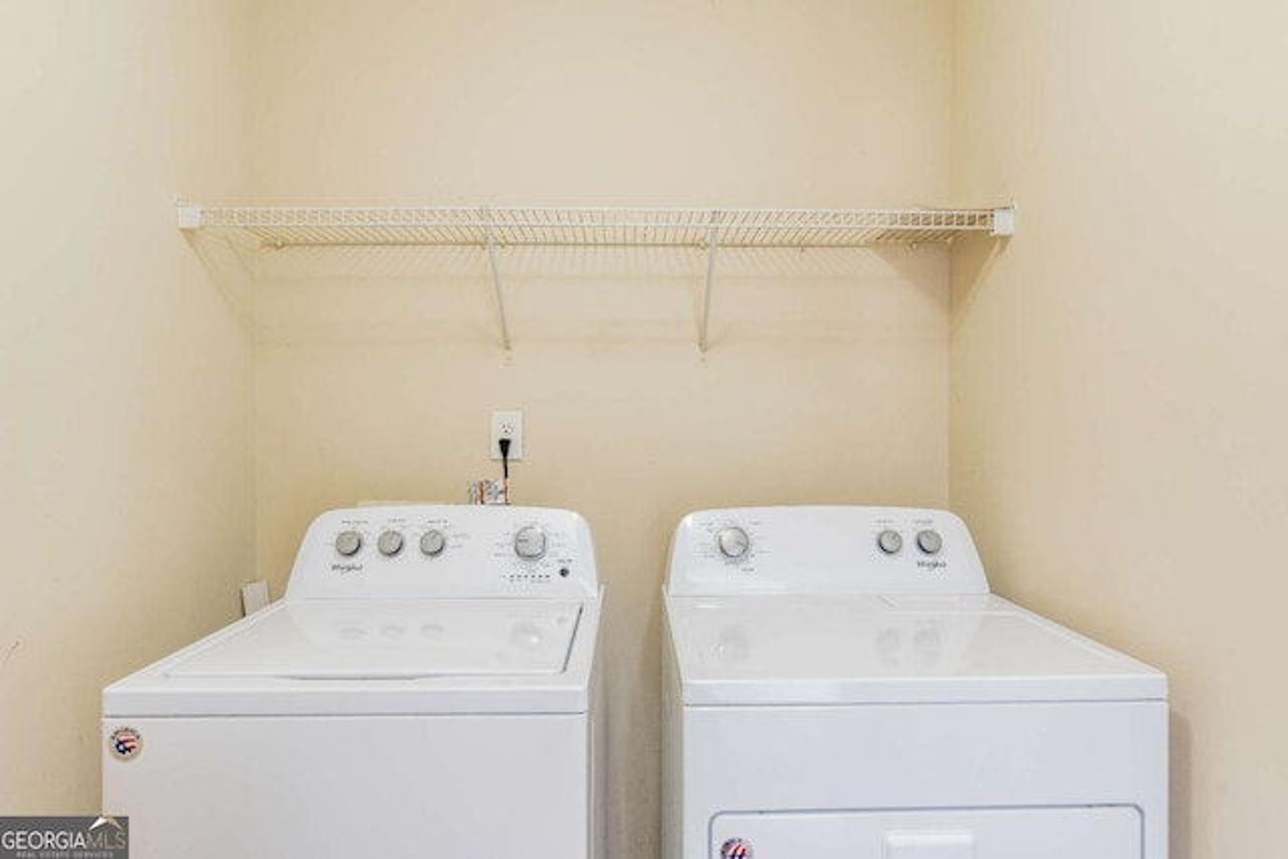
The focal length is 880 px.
Question: How far off is the dryer control panel at (824, 552) from the shelf support bracket at (709, 274) in feet? Round it. Return JSON.
Answer: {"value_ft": 2}

Question: Measure the white wire shelf at (602, 228) for me, longest side. Use feet. Round it. Return JSON.
Answer: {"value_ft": 6}

Question: Okay, and how long is the dryer control panel at (824, 552) in feet? Round it. Return JSON.
Answer: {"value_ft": 2}

Question: Find the distance between the shelf support bracket at (709, 274) and the camera. Use feet. Round it. Return JSON.
Answer: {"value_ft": 6}

